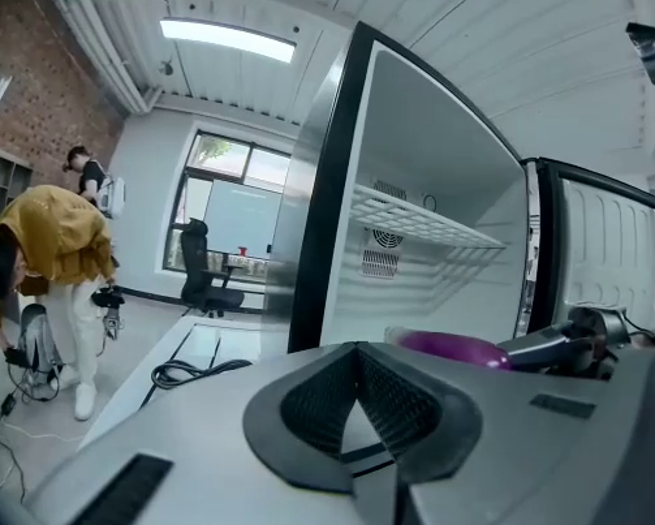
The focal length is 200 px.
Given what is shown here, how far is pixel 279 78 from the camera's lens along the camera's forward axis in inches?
67.36

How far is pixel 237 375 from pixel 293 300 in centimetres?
6.0

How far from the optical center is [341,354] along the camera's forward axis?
0.317 feet

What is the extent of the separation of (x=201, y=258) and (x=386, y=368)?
2.188 meters

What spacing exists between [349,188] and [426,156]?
266mm

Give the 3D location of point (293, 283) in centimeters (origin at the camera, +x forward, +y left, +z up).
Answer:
(13.3, 2.3, -1.4)

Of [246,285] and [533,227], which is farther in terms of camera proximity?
[246,285]

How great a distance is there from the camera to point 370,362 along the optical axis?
9.5cm

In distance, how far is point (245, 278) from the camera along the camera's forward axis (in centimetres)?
276.2

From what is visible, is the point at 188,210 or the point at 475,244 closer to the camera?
the point at 475,244

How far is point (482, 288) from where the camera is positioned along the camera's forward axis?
0.333 metres

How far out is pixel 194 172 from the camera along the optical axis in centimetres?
258.3

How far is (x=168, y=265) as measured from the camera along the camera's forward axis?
8.584 ft

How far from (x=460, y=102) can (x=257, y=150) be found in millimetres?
3407

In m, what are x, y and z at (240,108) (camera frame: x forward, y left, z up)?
(2.326, 1.350, 2.222)

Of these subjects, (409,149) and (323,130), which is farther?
(409,149)

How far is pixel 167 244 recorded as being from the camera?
2528 millimetres
